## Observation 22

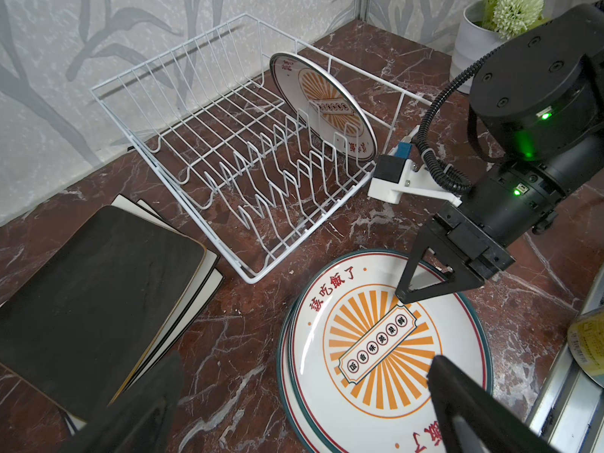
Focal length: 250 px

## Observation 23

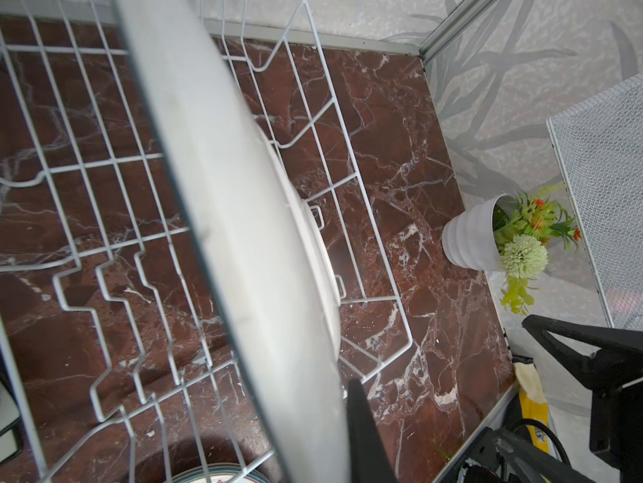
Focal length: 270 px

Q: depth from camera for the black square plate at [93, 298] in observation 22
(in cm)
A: 32.1 centimeters.
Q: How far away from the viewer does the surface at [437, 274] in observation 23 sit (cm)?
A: 51.4 centimeters.
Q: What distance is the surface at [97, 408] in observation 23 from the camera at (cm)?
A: 27.5 centimeters.
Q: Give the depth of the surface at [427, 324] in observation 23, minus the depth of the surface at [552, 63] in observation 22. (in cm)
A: 33.6 centimeters.
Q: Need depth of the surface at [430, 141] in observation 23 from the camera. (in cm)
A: 56.1 centimeters.
